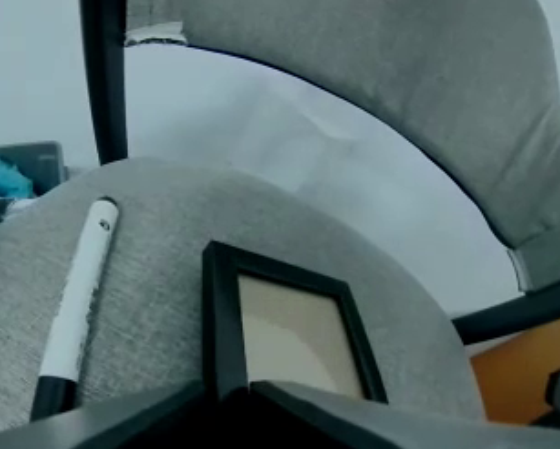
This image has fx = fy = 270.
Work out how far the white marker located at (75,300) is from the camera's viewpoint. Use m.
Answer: About 0.097 meters.
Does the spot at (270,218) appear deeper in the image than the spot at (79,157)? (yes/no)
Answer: No.
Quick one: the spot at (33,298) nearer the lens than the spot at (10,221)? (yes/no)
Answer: Yes.
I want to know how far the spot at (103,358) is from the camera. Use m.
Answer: About 0.097 meters.
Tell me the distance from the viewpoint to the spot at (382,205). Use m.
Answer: About 0.678 meters.
